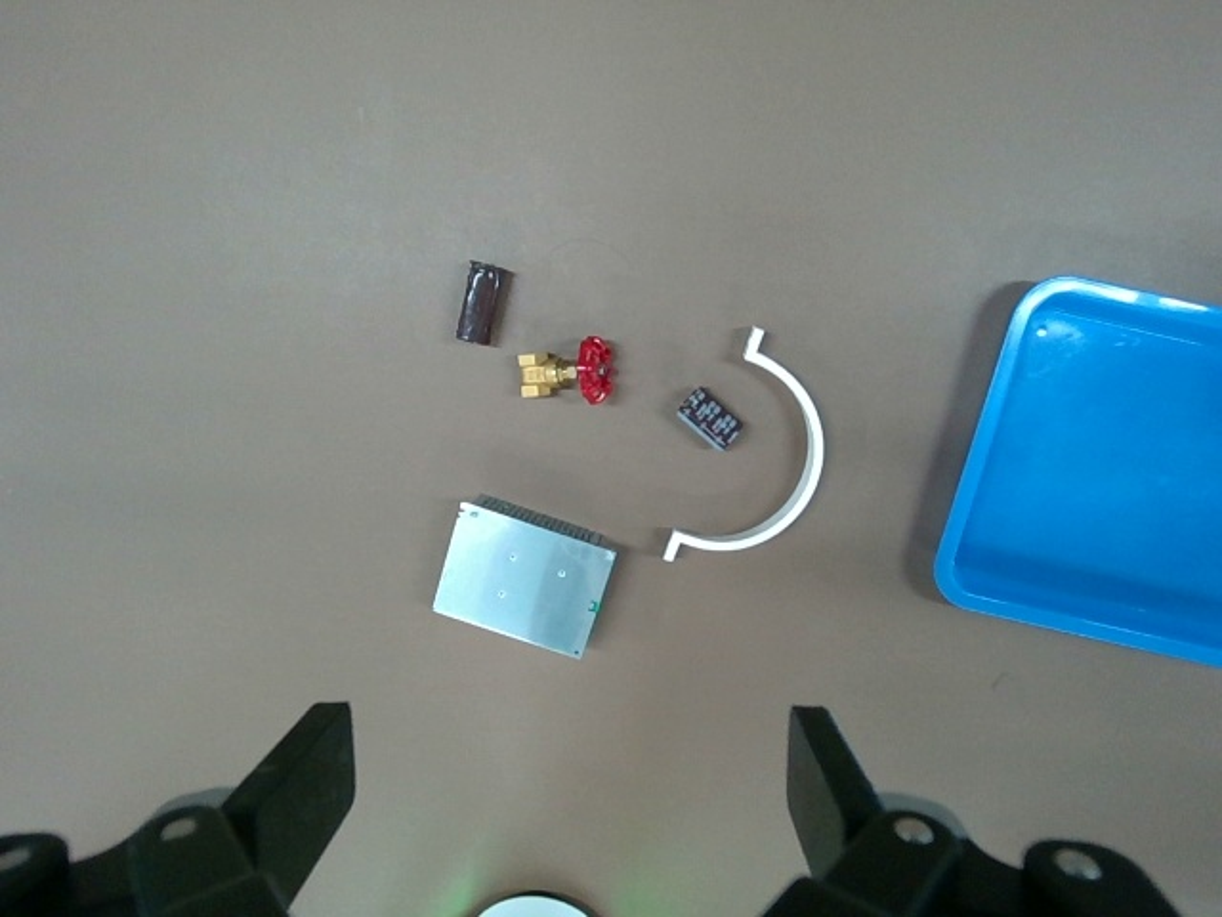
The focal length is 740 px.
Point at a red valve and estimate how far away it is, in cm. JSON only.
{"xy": [596, 358], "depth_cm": 56.0}
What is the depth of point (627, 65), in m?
0.56
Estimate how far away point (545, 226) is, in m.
0.58
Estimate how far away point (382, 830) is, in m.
0.69
